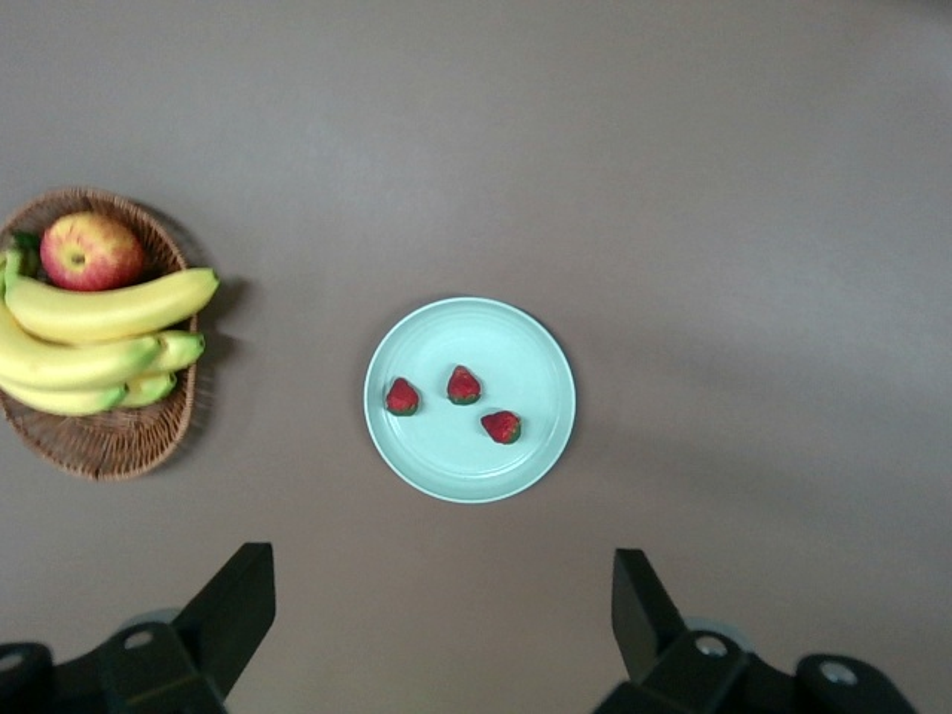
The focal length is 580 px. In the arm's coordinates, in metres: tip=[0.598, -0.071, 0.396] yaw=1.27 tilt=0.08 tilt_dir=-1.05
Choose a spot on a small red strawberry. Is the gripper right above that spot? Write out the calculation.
Small red strawberry: pixel (402, 397)
Spot straight below the gripper: (492, 368)
Offset right in the image ≈ -0.086 m
Offset up in the image ≈ -0.024 m
Image right, in the arm's axes = (cos(yaw), sin(yaw)) = (cos(1.27), sin(1.27)) = (0.296, 0.955)
Image up, in the arm's axes = (-sin(yaw), cos(yaw)) = (-0.955, 0.296)
Move = offset right × image right + offset up × image up = -0.086 × (0.296, 0.955) + (-0.024) × (-0.955, 0.296) = (-0.003, -0.089) m
Goal = tip + move = (0.598, -0.071) + (-0.003, -0.089) = (0.595, -0.160) m
Distance to move = √((-0.003)² + (-0.089)²) = 0.089 m
Lined up (within 0.02 m)? 0.089 ≥ 0.02, so no
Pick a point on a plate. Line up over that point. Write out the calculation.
Plate: pixel (438, 449)
Spot straight below the gripper: (492, 368)
Offset right in the image ≈ -0.055 m
Offset up in the image ≈ -0.081 m
Image right, in the arm's axes = (cos(yaw), sin(yaw)) = (cos(1.27), sin(1.27)) = (0.296, 0.955)
Image up, in the arm's axes = (-sin(yaw), cos(yaw)) = (-0.955, 0.296)
Move = offset right × image right + offset up × image up = -0.055 × (0.296, 0.955) + (-0.081) × (-0.955, 0.296) = (0.061, -0.077) m
Goal = tip + move = (0.598, -0.071) + (0.061, -0.077) = (0.659, -0.148) m
Distance to move = √(0.061² + (-0.077)²) = 0.098 m
Lined up before the move (within 0.02 m)? 0.098 ≥ 0.02, so no
